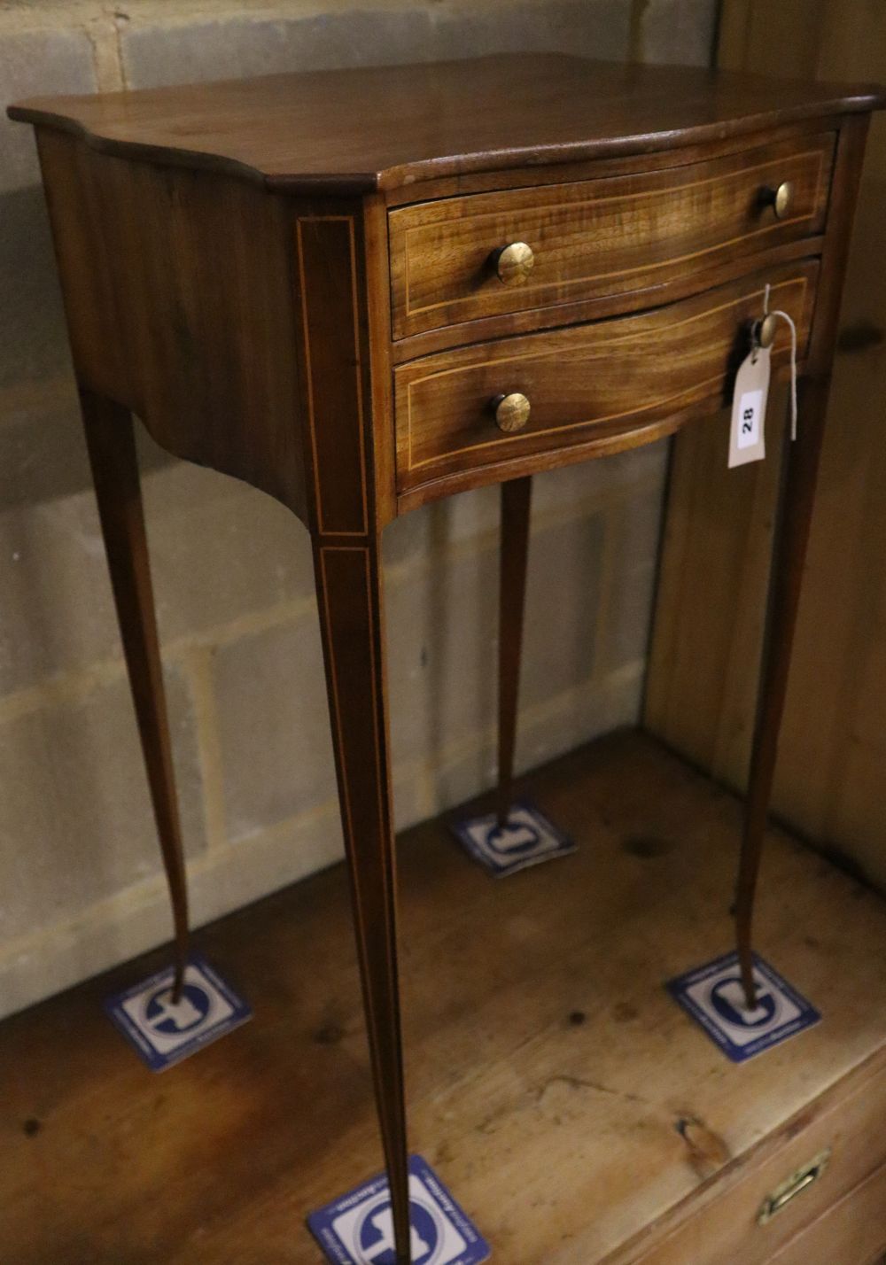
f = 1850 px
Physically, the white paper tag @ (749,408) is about 0.09 metres in length.
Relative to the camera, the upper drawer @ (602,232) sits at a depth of 1.20 metres.
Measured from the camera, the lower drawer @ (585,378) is 1.23 metres away.
